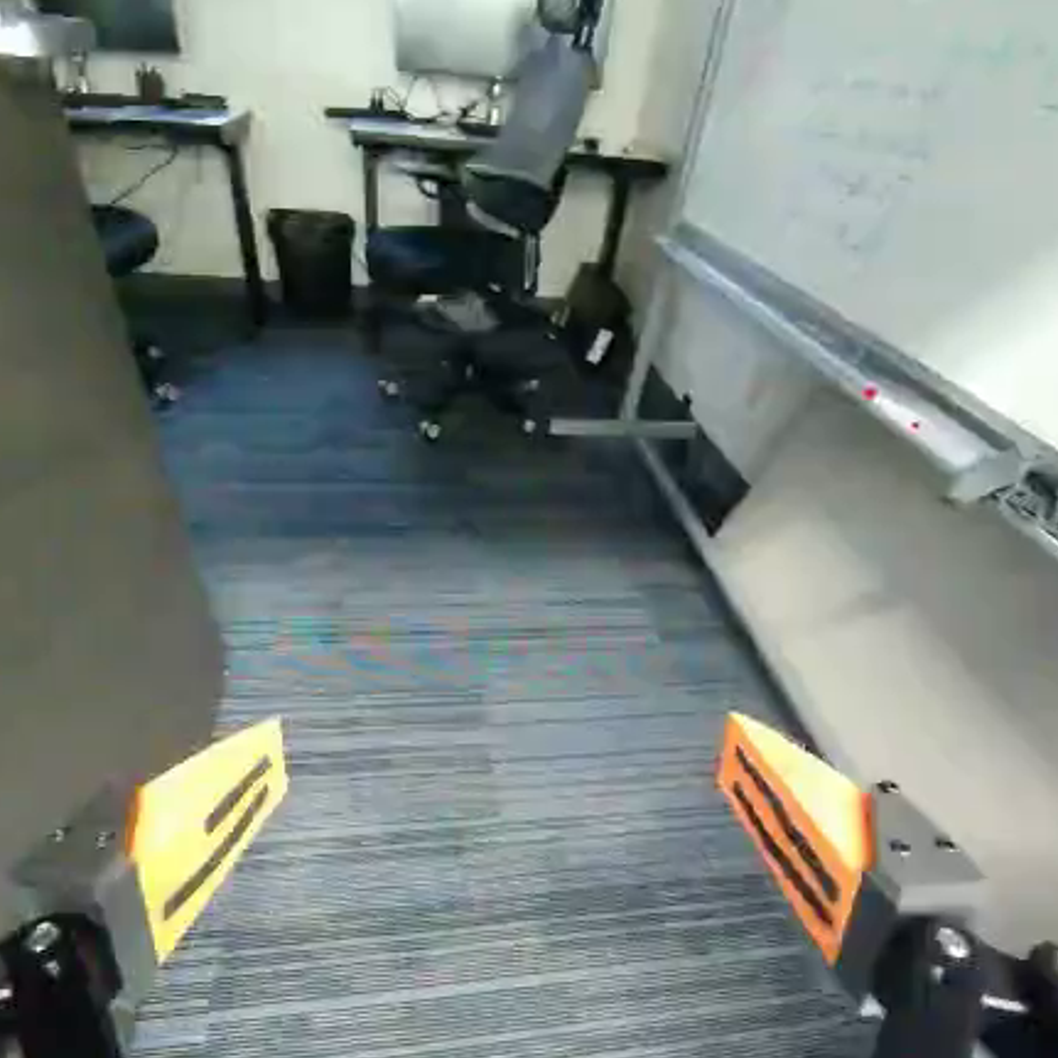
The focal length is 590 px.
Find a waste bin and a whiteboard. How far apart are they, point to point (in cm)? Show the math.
Waste bin: at (312, 244), depth ≈ 252.8 cm
Whiteboard: at (1000, 173), depth ≈ 74.9 cm
Gap across the image ≈ 174.4 cm
Depth gap = 252.8 - 74.9 = 177.9 cm
Distance = sqrt(gap across the image^2 + depth gap^2) = sqrt(174.4^2 + 177.9^2) = 249.1 cm
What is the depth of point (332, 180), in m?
2.564
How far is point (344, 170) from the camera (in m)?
2.543
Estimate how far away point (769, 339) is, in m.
1.683
